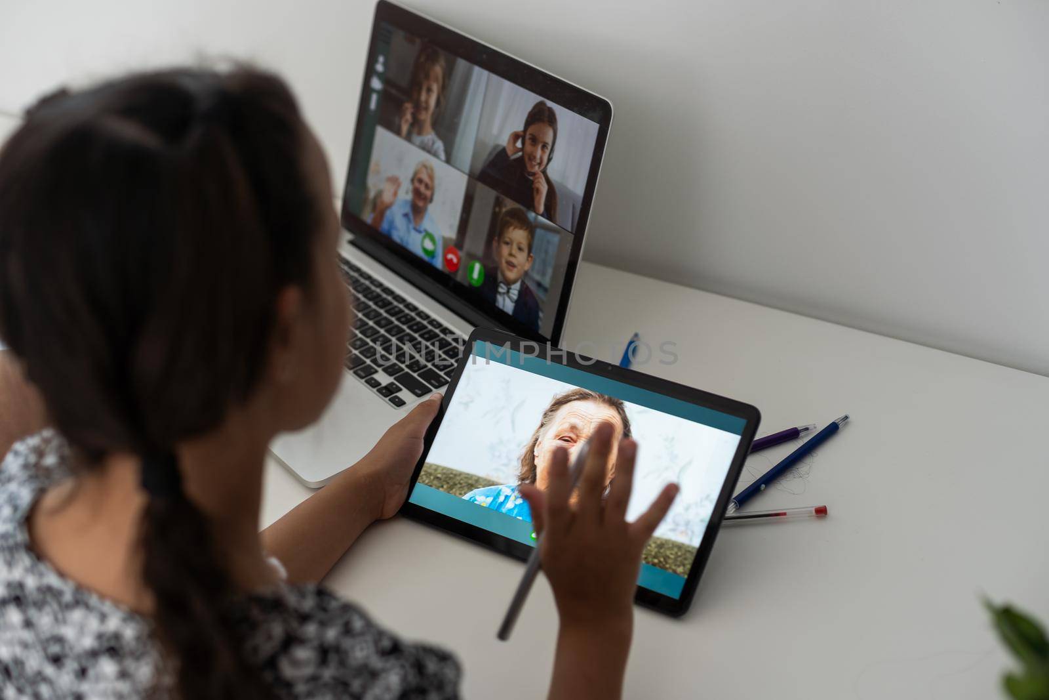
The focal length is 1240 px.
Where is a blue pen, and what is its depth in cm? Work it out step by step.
Location: (785, 464)
Endpoints: (726, 511), (848, 416)
Size in pixels = sqrt((848 - 726)^2 + (511 - 416)^2) = 155 px
Real size: about 12.2 cm
Distance from the camera = focal length * real size / size in pixels = 1240 * 12.2 / 155 = 97.6 cm
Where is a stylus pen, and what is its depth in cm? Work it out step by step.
Location: (534, 558)
Endpoints: (501, 640), (589, 441)
Size in pixels = sqrt((589 - 501)^2 + (640 - 441)^2) = 218 px
Real size: about 13.5 cm
Distance from the camera = focal length * real size / size in pixels = 1240 * 13.5 / 218 = 76.8 cm
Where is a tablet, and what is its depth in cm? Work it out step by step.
Location: (556, 414)
Endpoints: (430, 426), (732, 483)
Size in pixels = sqrt((732 - 430)^2 + (483 - 426)^2) = 307 px
Real size: about 22.8 cm
Distance from the camera = focal length * real size / size in pixels = 1240 * 22.8 / 307 = 92.1 cm
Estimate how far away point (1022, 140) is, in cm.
100.2
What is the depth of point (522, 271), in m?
1.068
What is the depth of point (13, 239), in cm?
63.6
